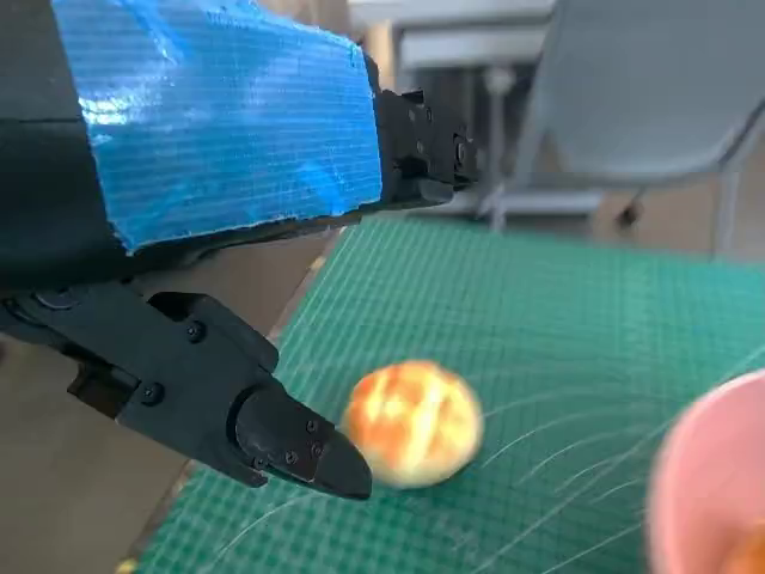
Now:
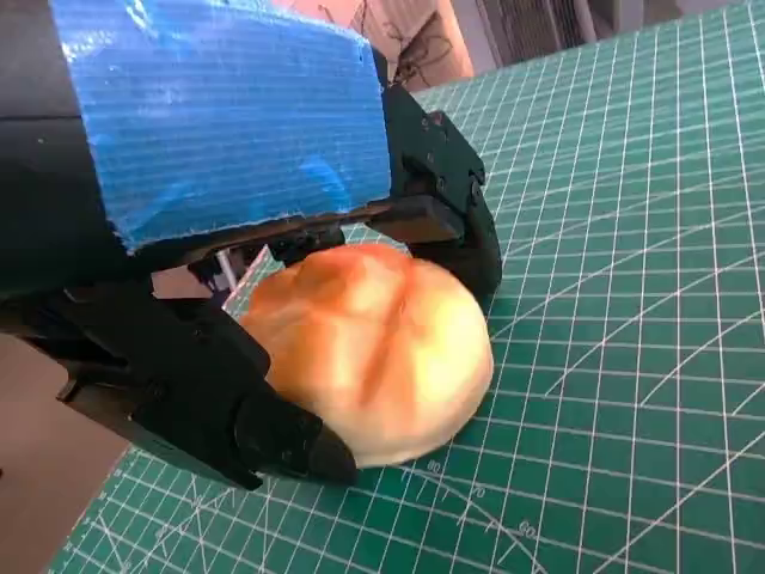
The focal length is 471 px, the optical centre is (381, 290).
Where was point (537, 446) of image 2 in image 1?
[476, 491]
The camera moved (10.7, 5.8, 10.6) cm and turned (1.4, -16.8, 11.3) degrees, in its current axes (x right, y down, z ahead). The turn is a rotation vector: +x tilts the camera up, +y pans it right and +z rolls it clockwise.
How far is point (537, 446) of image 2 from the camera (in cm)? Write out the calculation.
Same point in image 1: (476, 491)
Lens distortion: small
Without the rotation = (476, 491) rotated by (-1.4, 16.8, -11.3) degrees = (681, 491)
Disparity in x = 681 - 537 = 144 px
Pixels from centre = 681 - 381 = 300 px
Depth = (focal length * move right - pixels from centre * move ahead) / disparity = (471 * 10.7 - 300 * 10.6) / 144 = (5039.7 - 3180) / 144 = 1859.7 / 144 = 12.9 cm
